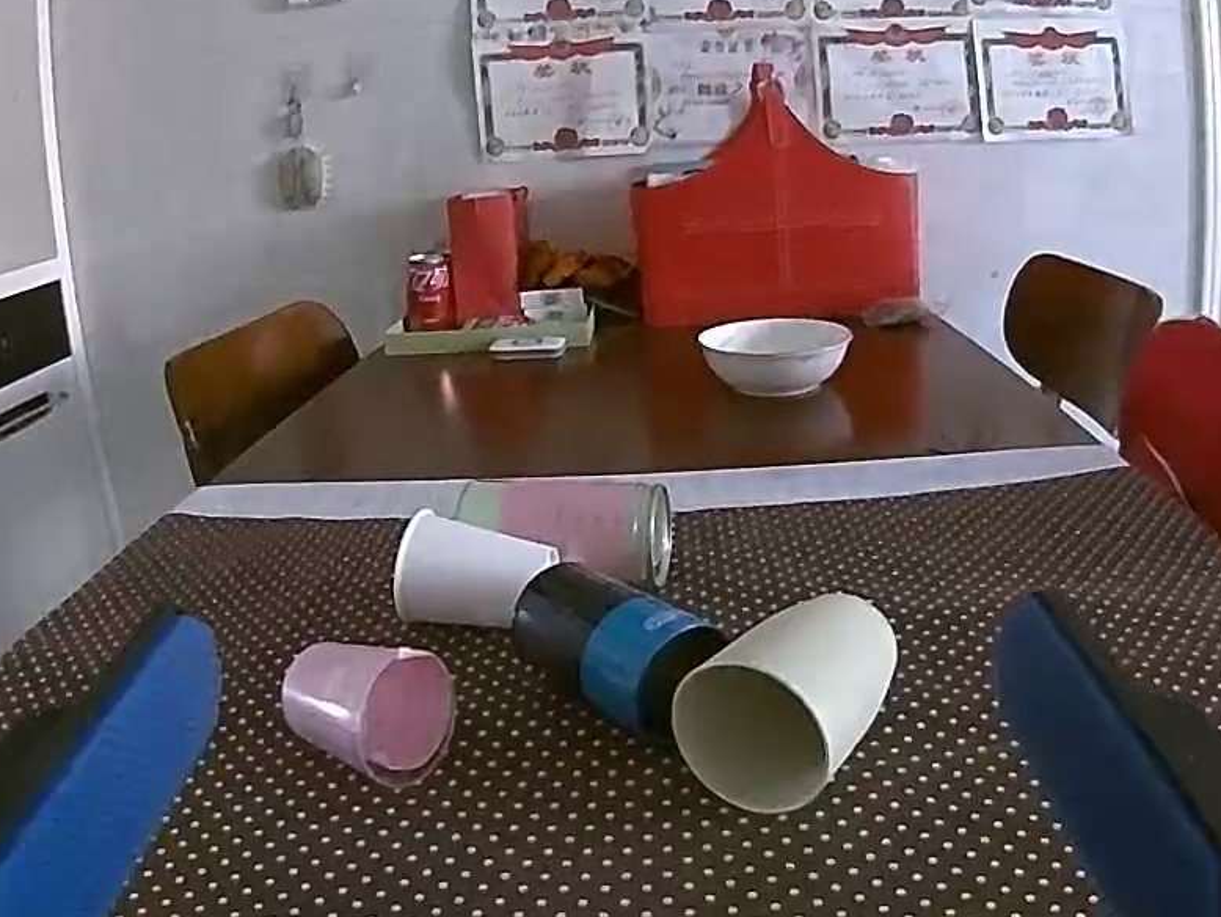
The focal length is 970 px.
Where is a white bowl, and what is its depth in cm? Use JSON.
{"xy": [763, 357], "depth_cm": 100.6}
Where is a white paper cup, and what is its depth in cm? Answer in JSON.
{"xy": [790, 668], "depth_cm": 39.2}
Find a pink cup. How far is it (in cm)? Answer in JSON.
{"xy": [371, 704], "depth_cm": 41.9}
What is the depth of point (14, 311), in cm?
147.8
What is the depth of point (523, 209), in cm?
155.3
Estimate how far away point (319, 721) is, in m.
0.425
